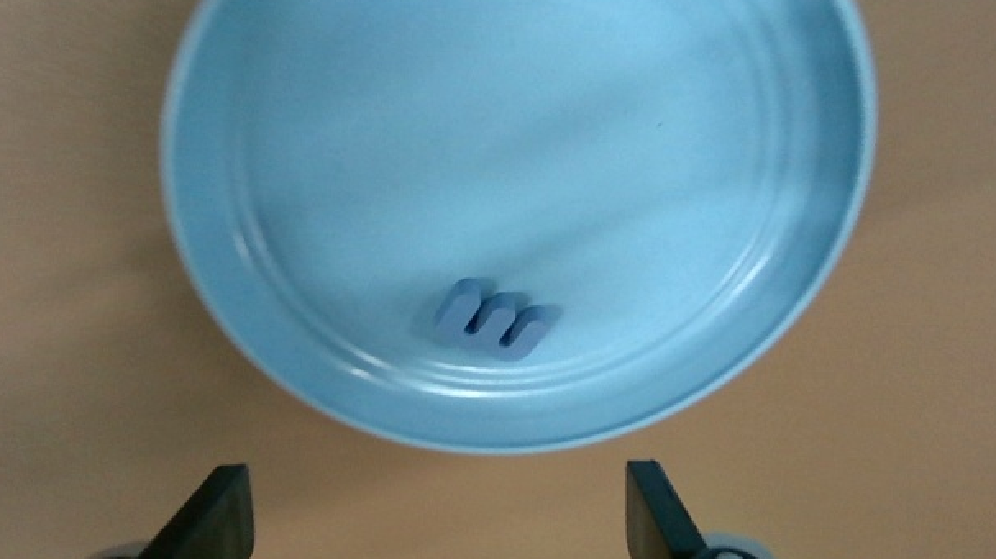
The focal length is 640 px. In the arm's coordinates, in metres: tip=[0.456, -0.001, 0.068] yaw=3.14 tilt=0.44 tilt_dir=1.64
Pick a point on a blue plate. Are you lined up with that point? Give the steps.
Blue plate: at (565, 74)
Spot straight below the gripper: (442, 316)
Gap right in the picture ≈ 0.039 m
Gap up in the picture ≈ 0.082 m
Picture right, in the arm's axes = (cos(yaw), sin(yaw)) = (cos(3.14), sin(3.14)) = (-1.000, 0.002)
Picture up, in the arm's axes = (-sin(yaw), cos(yaw)) = (-0.002, -1.000)
Move = gap right · picture right + gap up · picture up = 0.039 · (-1.000, 0.002) + 0.082 · (-0.002, -1.000) = (-0.039, -0.082) m
New position = tip + move = (0.456, -0.001) + (-0.039, -0.082) = (0.417, -0.083) m
Distance to move = √((-0.039)² + (-0.082)²) = 0.091 m
Lined up (within 0.02 m)? 0.091 ≥ 0.02, so no
